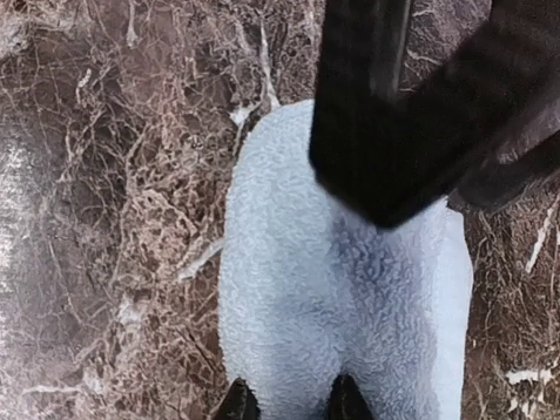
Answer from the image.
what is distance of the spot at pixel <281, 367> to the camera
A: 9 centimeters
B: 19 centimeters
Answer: A
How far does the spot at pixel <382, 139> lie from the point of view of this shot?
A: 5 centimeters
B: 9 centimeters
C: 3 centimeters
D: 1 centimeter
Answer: A
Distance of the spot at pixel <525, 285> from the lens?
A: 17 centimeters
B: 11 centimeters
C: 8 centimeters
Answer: A
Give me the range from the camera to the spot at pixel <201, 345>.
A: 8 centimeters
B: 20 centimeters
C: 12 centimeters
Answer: C
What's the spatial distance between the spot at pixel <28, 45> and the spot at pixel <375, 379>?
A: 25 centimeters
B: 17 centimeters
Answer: B
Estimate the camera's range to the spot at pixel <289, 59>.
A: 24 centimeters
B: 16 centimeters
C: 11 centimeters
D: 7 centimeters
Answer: B
